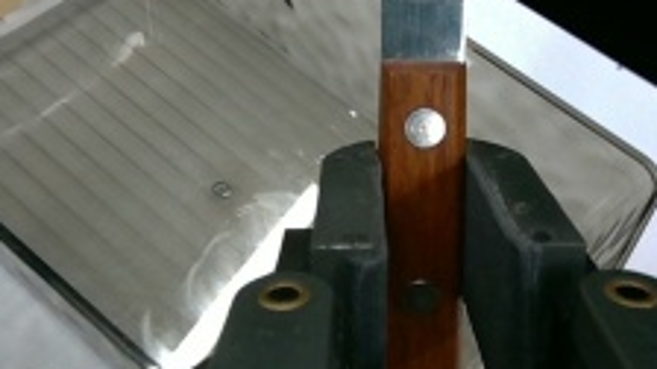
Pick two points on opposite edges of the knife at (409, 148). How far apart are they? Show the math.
True size ≈ 1.3 cm
Edges: (379, 148), (464, 149)
Apparent size = √((464 - 379)² + (149 - 148)²) = 85 px
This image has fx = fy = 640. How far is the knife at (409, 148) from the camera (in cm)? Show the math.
Distance from the camera = focal length · true size / apparent size = 640 · 1.3 / 85 = 9.8 cm
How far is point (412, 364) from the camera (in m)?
0.094
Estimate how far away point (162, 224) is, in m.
0.252
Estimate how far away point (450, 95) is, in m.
0.092
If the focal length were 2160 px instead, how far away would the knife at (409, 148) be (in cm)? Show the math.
Distance from the camera = focal length · true size / apparent size = 2160 · 1.3 / 85 = 33.0 cm
